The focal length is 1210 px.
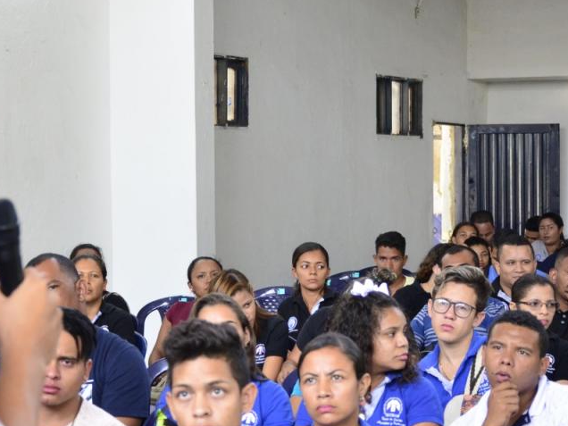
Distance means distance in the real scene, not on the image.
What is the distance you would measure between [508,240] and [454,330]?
1.68 meters

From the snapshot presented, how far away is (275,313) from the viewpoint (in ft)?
18.1

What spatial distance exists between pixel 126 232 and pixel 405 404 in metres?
3.92

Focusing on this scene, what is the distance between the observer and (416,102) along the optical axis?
11.1 meters

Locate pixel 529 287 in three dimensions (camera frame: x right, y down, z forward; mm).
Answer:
(929, 281, 4579)

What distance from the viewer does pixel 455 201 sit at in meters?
12.2

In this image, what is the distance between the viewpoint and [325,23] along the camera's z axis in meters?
9.36

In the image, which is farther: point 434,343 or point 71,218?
point 71,218

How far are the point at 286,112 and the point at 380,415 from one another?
548 centimetres

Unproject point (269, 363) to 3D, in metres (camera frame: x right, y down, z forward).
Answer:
(-0.06, 0.61, 4.90)

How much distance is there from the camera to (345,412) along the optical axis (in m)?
2.83

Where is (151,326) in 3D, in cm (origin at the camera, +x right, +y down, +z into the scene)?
(-79, 68, 720)

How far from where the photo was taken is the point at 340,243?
961 cm

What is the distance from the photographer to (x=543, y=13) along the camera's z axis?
11778 millimetres

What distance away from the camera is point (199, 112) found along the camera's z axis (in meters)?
7.03

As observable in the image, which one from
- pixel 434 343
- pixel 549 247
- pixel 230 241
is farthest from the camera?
pixel 549 247

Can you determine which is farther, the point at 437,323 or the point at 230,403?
the point at 437,323

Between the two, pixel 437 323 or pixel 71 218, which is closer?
pixel 437 323

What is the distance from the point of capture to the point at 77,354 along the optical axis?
307 cm

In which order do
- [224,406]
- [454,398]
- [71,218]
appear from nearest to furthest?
[224,406] < [454,398] < [71,218]

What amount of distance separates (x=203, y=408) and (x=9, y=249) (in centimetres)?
126

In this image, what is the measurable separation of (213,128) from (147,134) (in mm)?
464

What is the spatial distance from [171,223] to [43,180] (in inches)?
34.3
